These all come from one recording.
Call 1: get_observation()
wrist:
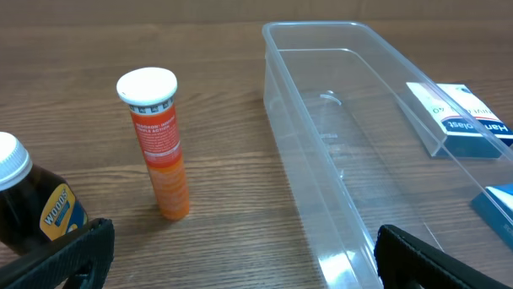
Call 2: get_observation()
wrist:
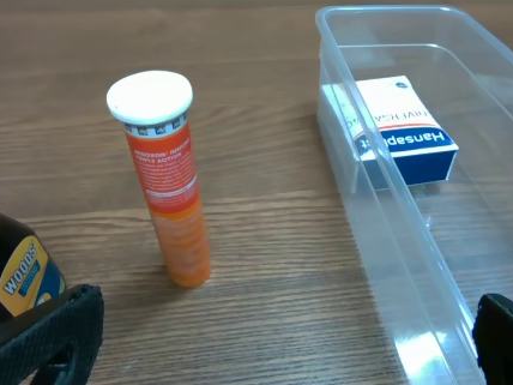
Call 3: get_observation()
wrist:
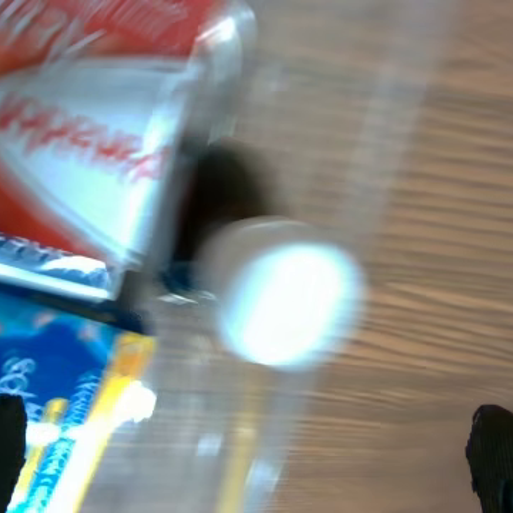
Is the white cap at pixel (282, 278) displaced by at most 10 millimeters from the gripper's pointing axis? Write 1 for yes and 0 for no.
0

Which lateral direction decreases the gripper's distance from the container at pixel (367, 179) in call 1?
Right.

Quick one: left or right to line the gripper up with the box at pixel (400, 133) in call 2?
Right.

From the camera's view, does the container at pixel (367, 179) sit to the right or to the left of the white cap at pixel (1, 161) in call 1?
Right.

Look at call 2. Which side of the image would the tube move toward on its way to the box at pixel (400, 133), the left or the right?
Right.

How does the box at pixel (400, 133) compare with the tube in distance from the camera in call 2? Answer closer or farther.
Farther.

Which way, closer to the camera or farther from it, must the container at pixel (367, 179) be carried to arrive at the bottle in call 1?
Closer.

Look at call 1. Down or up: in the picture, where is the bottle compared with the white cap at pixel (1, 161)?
Down.

